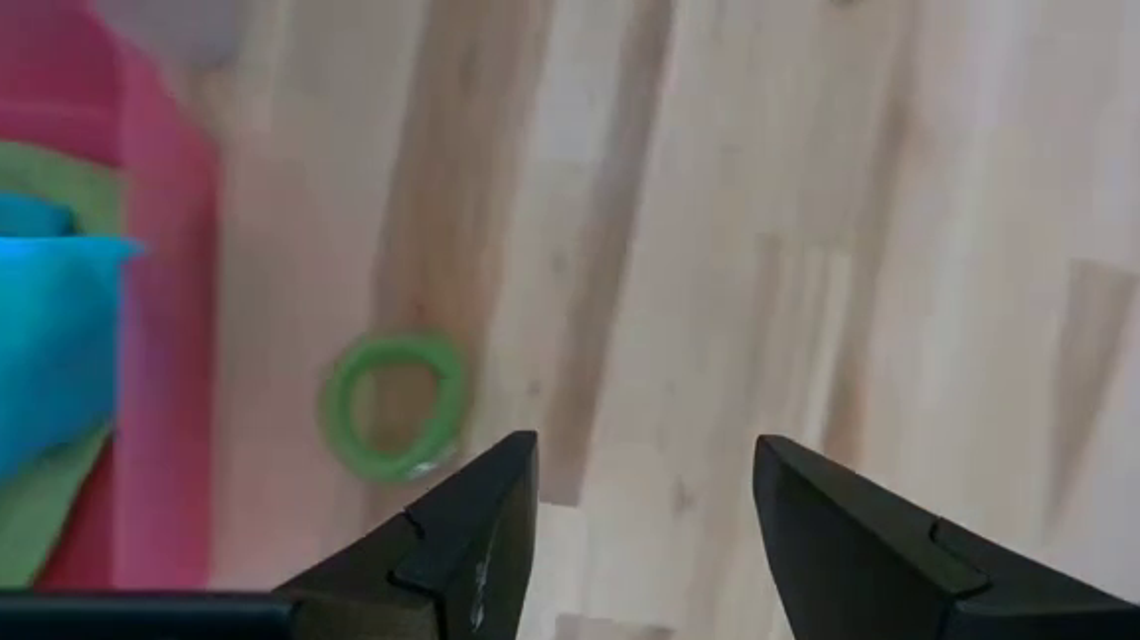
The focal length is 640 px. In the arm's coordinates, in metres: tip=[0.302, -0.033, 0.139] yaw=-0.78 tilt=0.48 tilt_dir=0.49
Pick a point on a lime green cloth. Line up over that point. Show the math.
Lime green cloth: pixel (14, 522)
Spot straight below the gripper: (566, 451)
Offset right in the picture ≈ -0.171 m
Offset up in the picture ≈ -0.021 m
Picture right, in the arm's axes = (cos(yaw), sin(yaw)) = (cos(-0.78), sin(-0.78)) = (0.711, -0.703)
Picture up, in the arm's axes = (-sin(yaw), cos(yaw)) = (0.703, 0.711)
Move = offset right × picture right + offset up × picture up = -0.171 × (0.711, -0.703) + (-0.021) × (0.703, 0.711) = (-0.136, 0.105) m
Goal = tip + move = (0.302, -0.033) + (-0.136, 0.105) = (0.166, 0.072) m
Length of the move = √((-0.136)² + 0.105²) = 0.172 m
Lined up already (within 0.02 m)? 0.172 ≥ 0.02, so no
